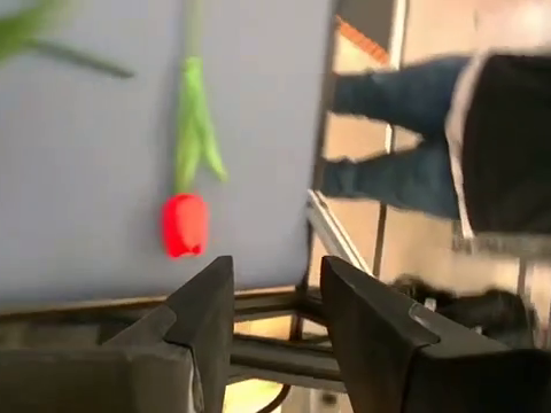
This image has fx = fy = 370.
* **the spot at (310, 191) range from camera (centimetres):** 39.3
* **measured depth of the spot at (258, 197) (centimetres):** 34.2
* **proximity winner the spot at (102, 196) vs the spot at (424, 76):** spot at (102, 196)
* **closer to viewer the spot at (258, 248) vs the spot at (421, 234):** spot at (258, 248)
